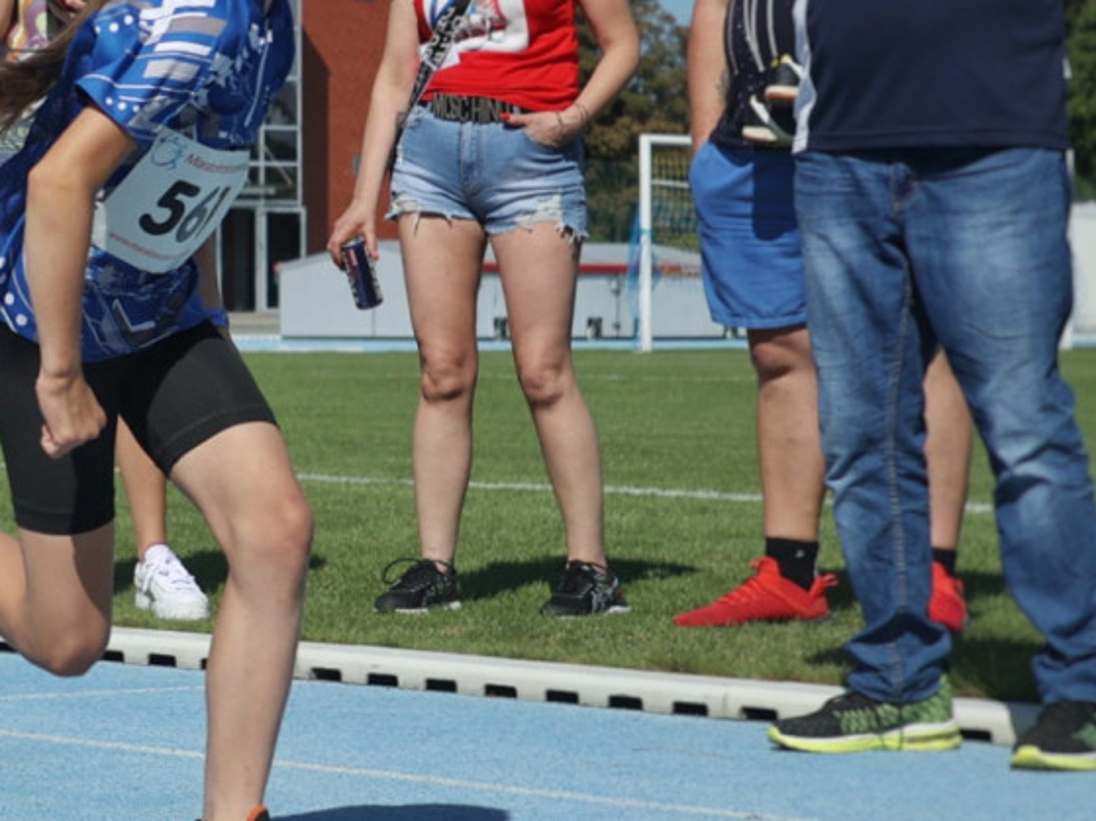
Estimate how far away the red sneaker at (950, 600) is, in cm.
741.4
